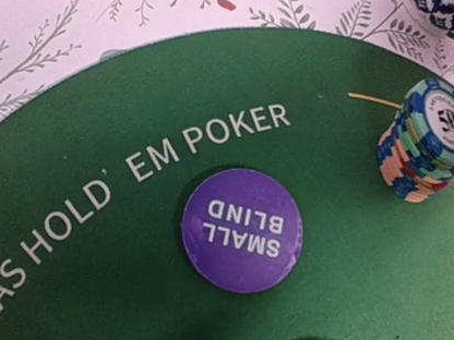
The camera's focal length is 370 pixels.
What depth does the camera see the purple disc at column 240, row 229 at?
13.6cm
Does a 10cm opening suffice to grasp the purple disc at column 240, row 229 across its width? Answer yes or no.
yes
